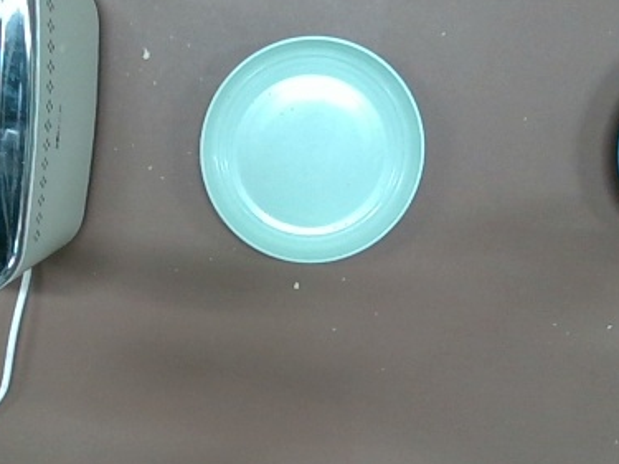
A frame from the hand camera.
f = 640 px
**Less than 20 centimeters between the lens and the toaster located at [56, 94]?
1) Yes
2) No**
2) No

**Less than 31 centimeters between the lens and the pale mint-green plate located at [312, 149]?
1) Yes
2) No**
2) No

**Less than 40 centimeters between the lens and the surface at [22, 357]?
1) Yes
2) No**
2) No

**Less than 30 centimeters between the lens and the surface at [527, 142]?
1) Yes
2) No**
2) No

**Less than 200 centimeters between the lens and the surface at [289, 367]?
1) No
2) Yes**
2) Yes

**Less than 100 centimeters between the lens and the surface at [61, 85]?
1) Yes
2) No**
1) Yes

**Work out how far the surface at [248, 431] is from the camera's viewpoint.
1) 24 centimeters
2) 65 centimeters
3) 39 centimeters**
2) 65 centimeters

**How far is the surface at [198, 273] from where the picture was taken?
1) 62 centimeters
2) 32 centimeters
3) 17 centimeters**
1) 62 centimeters

